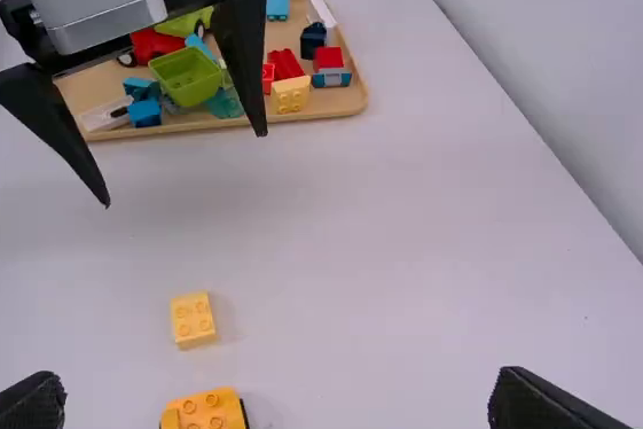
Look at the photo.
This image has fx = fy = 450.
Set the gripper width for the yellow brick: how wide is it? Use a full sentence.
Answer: The yellow brick measures 0.046 metres across.
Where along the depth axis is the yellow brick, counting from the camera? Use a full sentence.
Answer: From the viewpoint of this photo, the yellow brick is 0.511 metres away.
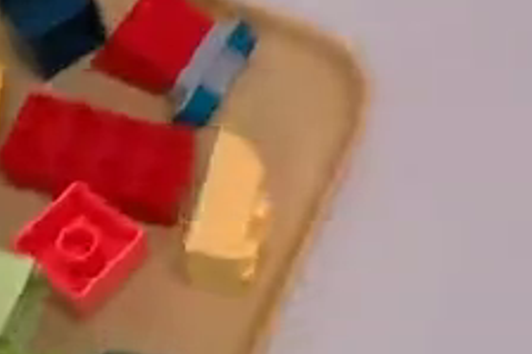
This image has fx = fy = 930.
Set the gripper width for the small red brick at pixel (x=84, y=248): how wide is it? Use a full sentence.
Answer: The small red brick at pixel (x=84, y=248) measures 0.036 metres across.
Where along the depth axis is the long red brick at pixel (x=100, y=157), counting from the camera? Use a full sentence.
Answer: From the viewpoint of this photo, the long red brick at pixel (x=100, y=157) is 0.329 metres away.
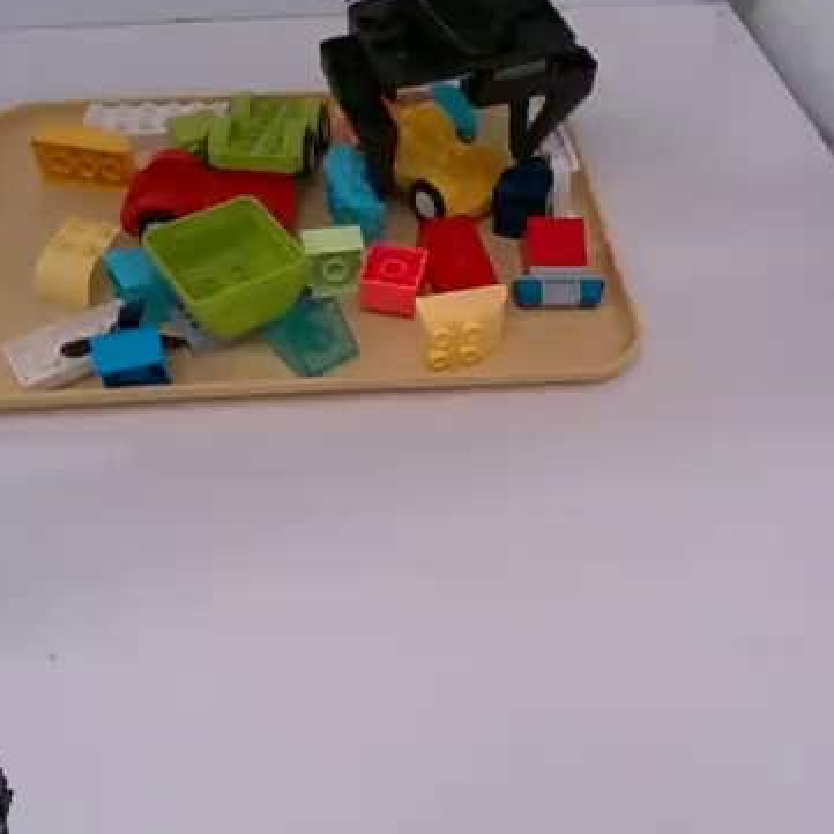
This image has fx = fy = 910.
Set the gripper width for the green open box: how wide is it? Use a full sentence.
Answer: The green open box measures 0.068 metres across.
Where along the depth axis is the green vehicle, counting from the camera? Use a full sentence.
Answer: From the viewpoint of this photo, the green vehicle is 0.536 metres away.
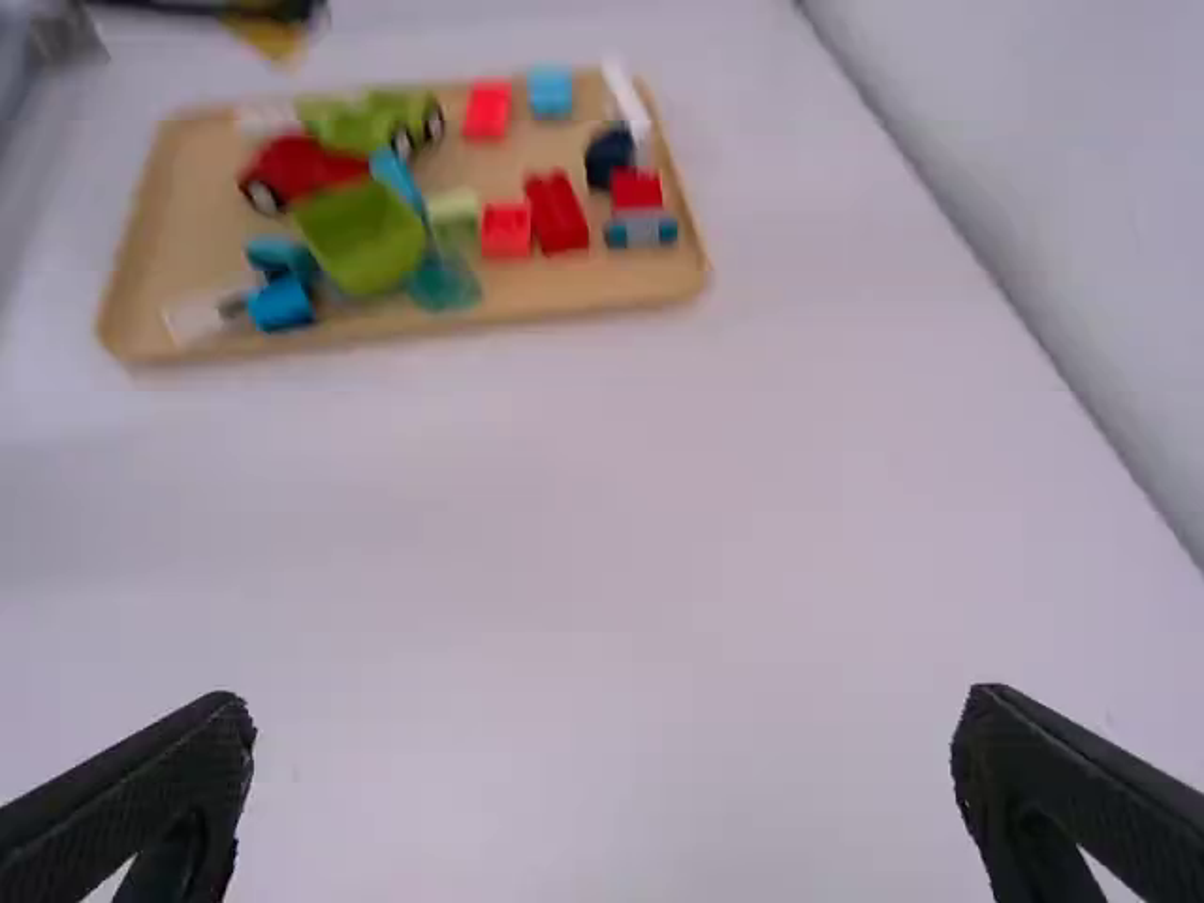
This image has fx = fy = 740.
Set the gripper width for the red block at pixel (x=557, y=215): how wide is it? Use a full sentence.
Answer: The red block at pixel (x=557, y=215) measures 0.032 metres across.
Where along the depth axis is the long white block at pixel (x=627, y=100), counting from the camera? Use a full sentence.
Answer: From the viewpoint of this photo, the long white block at pixel (x=627, y=100) is 0.529 metres away.
